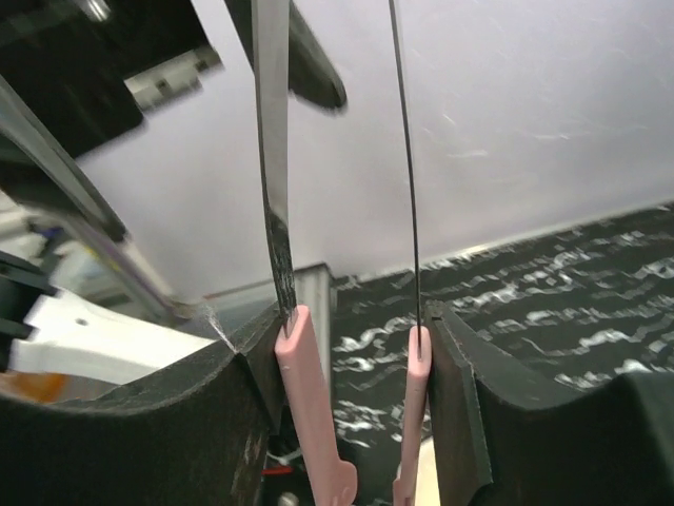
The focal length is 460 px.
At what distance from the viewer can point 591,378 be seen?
495 millimetres

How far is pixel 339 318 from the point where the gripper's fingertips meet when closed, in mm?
552

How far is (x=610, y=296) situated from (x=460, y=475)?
58.4 centimetres

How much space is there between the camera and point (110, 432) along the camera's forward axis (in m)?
0.049

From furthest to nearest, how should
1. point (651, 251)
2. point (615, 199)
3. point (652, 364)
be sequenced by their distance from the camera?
point (615, 199) > point (651, 251) > point (652, 364)

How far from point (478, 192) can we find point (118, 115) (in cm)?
58.7

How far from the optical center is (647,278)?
563mm

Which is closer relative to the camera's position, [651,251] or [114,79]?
[114,79]

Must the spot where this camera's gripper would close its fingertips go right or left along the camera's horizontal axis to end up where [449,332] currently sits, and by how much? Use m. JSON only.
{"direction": "right", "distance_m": 0.021}

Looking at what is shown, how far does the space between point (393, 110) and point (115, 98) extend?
18.36 inches

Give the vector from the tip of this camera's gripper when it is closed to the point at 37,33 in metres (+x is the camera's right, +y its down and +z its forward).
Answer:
(-0.113, -0.097, 0.024)

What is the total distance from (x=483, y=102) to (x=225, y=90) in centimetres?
33.9

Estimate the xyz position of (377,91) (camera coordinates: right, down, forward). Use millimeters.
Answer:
(54, -211, 595)

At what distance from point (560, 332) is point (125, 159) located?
0.626 metres

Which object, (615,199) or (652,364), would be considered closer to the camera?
(652,364)

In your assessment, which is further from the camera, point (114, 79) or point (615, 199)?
point (615, 199)

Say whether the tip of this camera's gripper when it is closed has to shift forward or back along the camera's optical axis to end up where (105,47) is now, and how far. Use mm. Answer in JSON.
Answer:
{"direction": "forward", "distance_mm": 42}

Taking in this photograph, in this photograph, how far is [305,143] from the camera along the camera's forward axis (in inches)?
25.38

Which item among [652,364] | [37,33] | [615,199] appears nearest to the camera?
[37,33]

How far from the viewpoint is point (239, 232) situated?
29.35 inches

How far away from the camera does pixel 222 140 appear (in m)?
0.642

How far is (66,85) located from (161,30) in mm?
49

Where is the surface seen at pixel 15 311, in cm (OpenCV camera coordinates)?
(-26.5, 4.9, 40.1)

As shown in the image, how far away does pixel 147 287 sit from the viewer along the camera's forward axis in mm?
786

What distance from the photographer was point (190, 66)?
0.215 meters

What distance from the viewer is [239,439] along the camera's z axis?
91 mm

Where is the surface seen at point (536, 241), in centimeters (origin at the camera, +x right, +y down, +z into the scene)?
(30.7, -1.7, 67.5)
